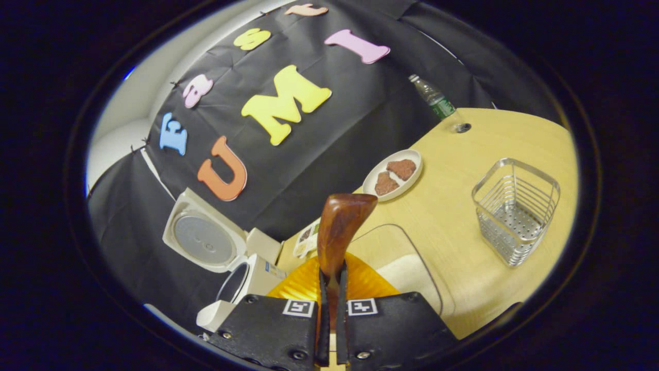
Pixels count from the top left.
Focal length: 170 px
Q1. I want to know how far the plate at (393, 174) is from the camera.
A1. Approximately 50.1 cm.

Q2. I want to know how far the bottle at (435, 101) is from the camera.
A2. Approximately 31.9 cm.

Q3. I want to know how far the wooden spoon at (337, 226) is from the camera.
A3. Approximately 9.7 cm.

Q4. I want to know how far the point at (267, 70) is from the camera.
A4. Approximately 53.2 cm.

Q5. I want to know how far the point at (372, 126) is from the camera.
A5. Approximately 61.2 cm.

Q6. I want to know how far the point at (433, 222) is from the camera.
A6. Approximately 26.5 cm.

